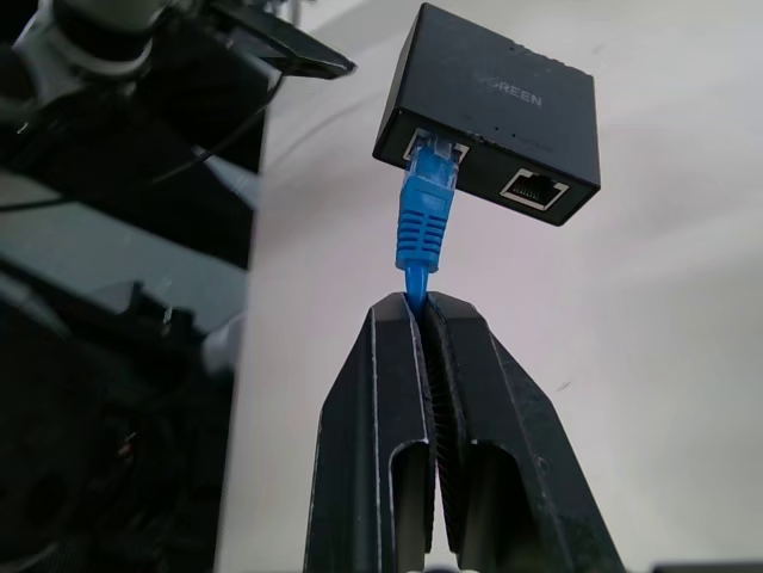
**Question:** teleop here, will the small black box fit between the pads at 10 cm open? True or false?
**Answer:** true

